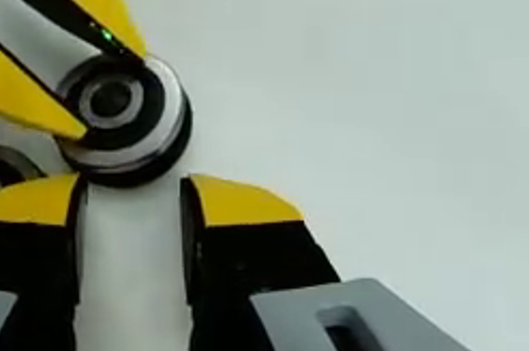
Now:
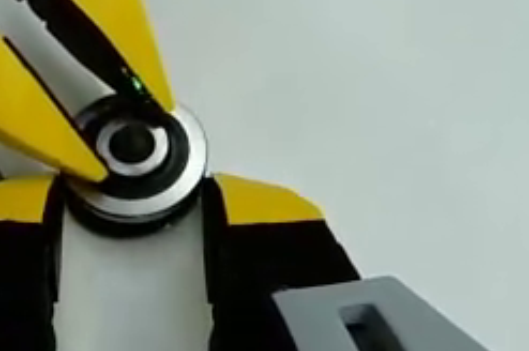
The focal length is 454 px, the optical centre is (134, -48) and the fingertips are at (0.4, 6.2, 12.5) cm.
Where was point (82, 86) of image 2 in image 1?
[66, 51]
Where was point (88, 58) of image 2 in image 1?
[65, 22]
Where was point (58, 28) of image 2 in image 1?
out of view
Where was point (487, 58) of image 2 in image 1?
out of view
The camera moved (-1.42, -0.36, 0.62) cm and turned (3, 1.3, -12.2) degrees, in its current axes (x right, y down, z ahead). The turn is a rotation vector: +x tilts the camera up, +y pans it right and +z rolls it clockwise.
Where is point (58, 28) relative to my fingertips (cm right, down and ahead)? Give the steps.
In image 1: out of view, so can't triangulate
Depth by eye: about 13.5 cm
Right of the camera = (x - centre x) * depth / focal length = (58 - 134) * 13.5 / 454 = -2.3 cm
Down from the camera = (y - centre y) * depth / focal length = (28 - (-48)) * 13.5 / 454 = 2.3 cm
Offset = (right, down, depth) - fingertips = (-2.3, 2.3, 13.5) - (0.4, 6.2, 12.5) = (-2.7, -3.9, 1.0) cm
If I closed now, would that point be between the fingertips? no
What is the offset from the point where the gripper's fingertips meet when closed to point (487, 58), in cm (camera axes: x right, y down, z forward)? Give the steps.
In image 1: out of view, so can't triangulate
Depth by eye: about 15.0 cm
Right of the camera: about 15.4 cm
Down from the camera: about 4.6 cm
Offset = (right, down, depth) - fingertips = (15.4, 4.6, 15.0) - (0.4, 6.2, 12.5) = (15.0, -1.6, 2.5) cm
If I closed now, would that point be between the fingertips? no
